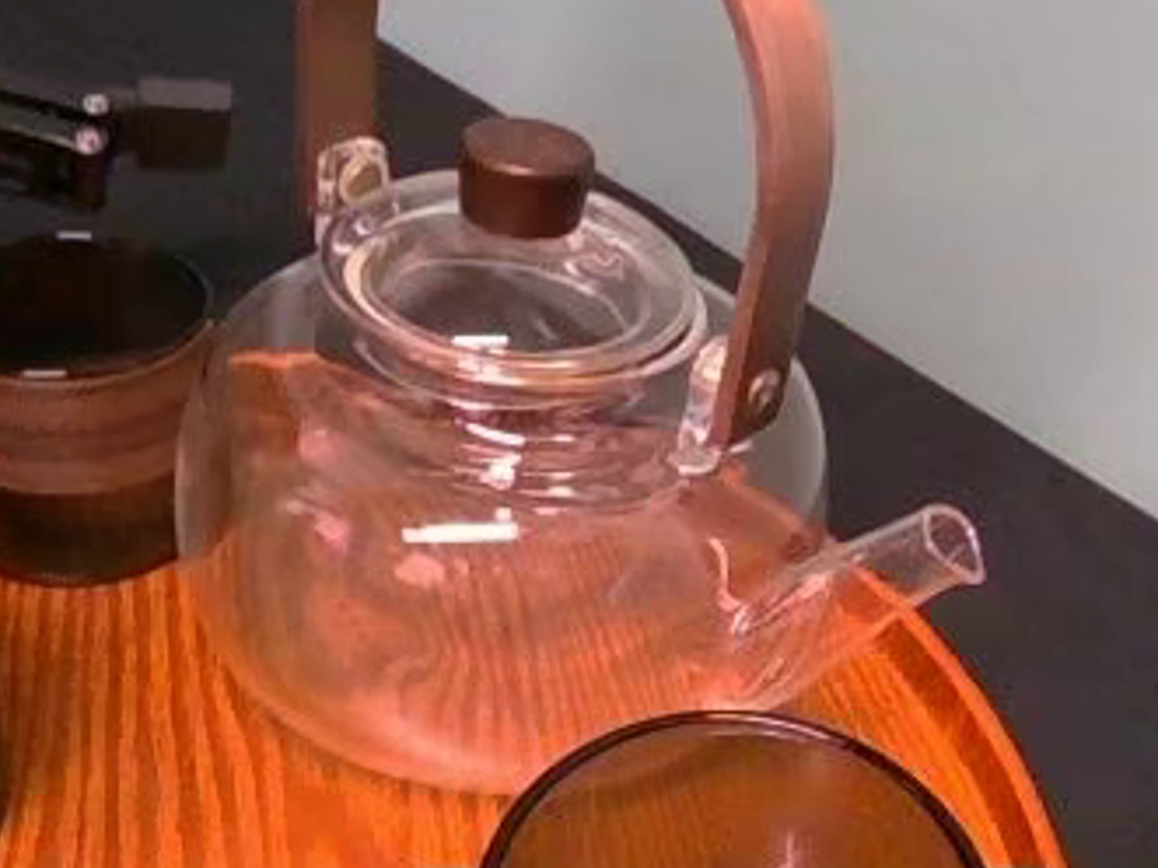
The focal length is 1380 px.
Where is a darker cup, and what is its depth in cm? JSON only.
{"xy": [43, 407], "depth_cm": 28.8}
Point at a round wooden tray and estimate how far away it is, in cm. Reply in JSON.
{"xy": [183, 838], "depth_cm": 26.9}
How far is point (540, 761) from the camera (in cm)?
27.4
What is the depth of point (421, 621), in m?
0.261
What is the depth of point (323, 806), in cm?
28.0
